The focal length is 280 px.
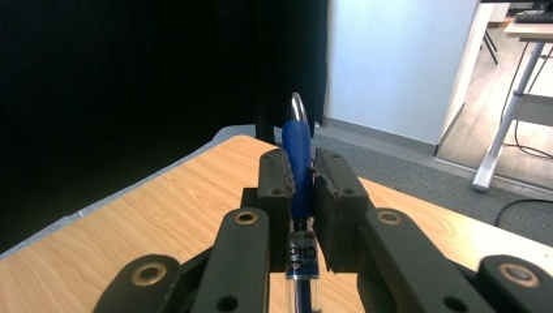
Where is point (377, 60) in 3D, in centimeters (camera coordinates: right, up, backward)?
(58.8, 55.3, -163.6)

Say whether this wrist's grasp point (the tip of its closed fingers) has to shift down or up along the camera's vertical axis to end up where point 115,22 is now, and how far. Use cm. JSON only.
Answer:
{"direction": "up", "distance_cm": 45.1}

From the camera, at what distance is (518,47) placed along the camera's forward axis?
3608 millimetres

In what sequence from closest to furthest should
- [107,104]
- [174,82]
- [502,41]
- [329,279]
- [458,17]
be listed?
[329,279], [107,104], [174,82], [458,17], [502,41]

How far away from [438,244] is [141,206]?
441 millimetres

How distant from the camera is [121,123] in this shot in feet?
3.467

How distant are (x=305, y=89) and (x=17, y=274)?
132.6 cm

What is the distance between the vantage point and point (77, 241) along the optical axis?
1.310ft

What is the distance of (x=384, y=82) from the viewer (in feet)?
5.484

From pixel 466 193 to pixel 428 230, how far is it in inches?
47.66

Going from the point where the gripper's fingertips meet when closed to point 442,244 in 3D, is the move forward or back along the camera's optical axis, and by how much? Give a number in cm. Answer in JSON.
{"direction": "forward", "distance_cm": 25.4}

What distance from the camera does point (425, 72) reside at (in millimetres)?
1514

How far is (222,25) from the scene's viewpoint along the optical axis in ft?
4.209

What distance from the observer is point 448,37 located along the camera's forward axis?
1.377 m

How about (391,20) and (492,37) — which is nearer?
(391,20)

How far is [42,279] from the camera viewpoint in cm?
35.0

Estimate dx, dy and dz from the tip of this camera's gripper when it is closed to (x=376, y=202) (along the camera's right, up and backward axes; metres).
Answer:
(0.147, -0.066, -0.327)

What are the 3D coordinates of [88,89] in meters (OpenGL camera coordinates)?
(-0.624, 0.222, -0.934)

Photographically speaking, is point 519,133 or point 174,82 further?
point 519,133

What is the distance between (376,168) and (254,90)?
0.799 meters

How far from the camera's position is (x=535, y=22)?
3.679 ft

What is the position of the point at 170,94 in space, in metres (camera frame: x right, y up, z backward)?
(-0.442, 0.257, -1.182)

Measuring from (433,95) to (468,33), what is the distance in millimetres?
335

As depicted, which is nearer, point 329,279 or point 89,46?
point 329,279

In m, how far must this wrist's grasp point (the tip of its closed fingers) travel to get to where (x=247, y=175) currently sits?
0.411

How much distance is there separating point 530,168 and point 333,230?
6.390ft

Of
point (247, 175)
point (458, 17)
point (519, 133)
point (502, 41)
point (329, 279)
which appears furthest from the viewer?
point (502, 41)
